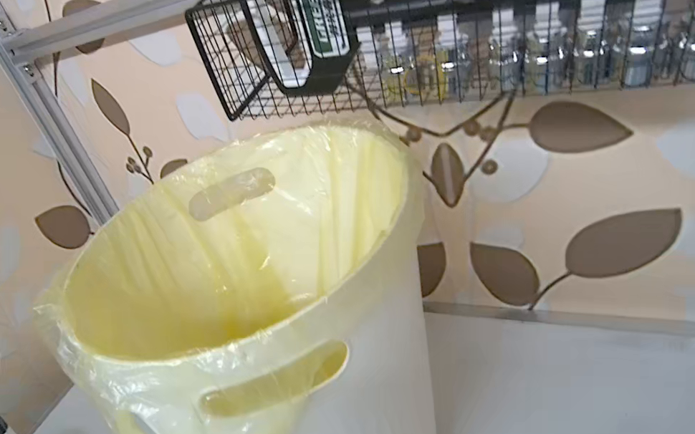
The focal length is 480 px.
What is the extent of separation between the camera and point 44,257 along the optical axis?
2.434 feet

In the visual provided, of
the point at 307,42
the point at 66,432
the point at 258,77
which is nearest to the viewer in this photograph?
the point at 307,42

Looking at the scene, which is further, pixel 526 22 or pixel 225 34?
pixel 225 34

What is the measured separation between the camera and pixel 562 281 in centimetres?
58.4

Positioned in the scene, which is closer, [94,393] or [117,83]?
[94,393]

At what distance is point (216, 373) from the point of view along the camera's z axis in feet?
0.771

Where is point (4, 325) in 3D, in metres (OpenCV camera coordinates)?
(-0.541, 0.157, 0.681)

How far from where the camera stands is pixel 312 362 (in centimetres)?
26.0

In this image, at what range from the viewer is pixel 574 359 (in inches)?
21.20

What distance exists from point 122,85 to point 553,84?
559mm

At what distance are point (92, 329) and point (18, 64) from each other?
0.542 metres

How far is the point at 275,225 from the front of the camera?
466 mm

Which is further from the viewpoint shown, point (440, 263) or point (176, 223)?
point (440, 263)

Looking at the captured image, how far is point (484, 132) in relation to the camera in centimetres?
52.8

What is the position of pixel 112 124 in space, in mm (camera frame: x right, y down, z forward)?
(-357, -129, 708)

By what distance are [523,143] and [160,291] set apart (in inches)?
15.02

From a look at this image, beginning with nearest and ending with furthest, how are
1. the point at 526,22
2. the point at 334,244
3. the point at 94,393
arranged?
the point at 94,393, the point at 526,22, the point at 334,244

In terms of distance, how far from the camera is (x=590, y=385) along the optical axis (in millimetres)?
509

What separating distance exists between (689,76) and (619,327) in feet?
1.123

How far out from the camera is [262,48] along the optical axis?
38.2 centimetres

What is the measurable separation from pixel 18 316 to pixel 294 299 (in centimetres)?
52.2

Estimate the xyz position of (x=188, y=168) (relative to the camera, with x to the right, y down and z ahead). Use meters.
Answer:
(-0.151, -0.042, 0.446)

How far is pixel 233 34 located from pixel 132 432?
0.288 metres
